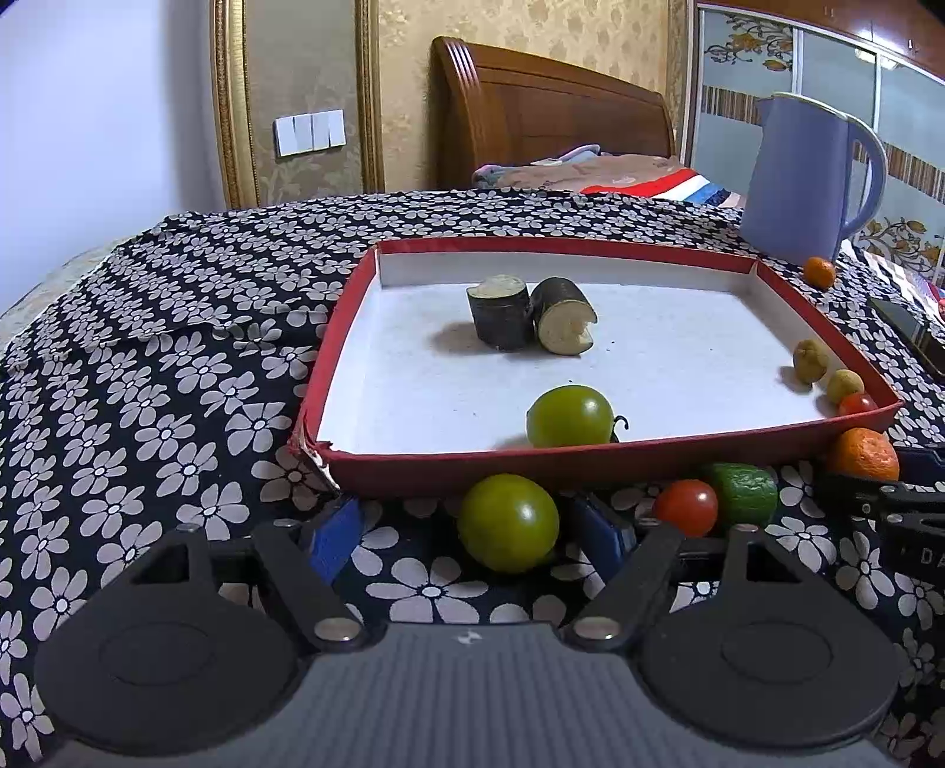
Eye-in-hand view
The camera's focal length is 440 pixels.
Looking at the image, the small orange at (818,270) is positioned relative to the red cherry tomato at (687,505) in this vertical direction: up.
With the small orange at (818,270) as the reference, the green tomato at (507,523) lies to the left in the picture.
Moving the red cherry tomato at (687,505) over to the green tomato at (507,523) requires a horizontal shift in the frame to the left.
The vertical direction in the picture that takes the small orange at (818,270) to the green tomato at (507,523) is down.
Pushing the green tomato at (507,523) to the small orange at (818,270) moves it, in depth from the camera, farther
the red cherry tomato at (687,505) is the destination; in depth from the camera, the small orange at (818,270) goes closer
